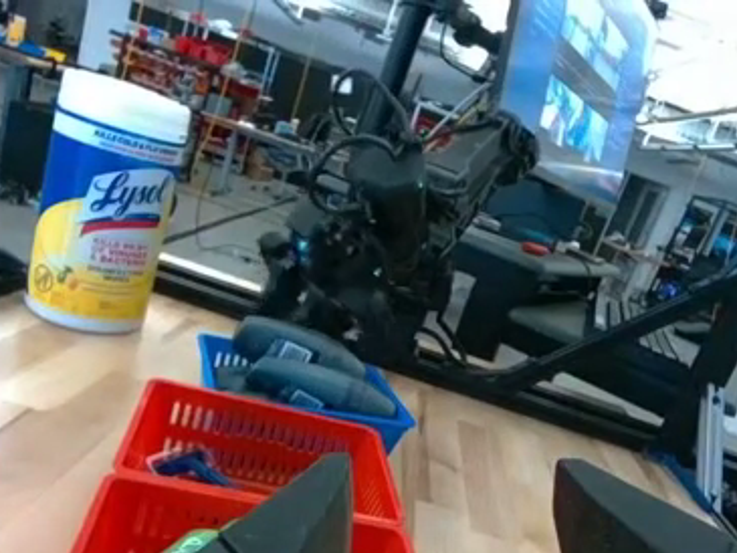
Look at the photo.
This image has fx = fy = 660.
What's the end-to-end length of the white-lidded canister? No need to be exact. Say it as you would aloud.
Two hundred thirty-seven millimetres
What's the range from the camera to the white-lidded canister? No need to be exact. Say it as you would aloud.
Five hundred eighty millimetres
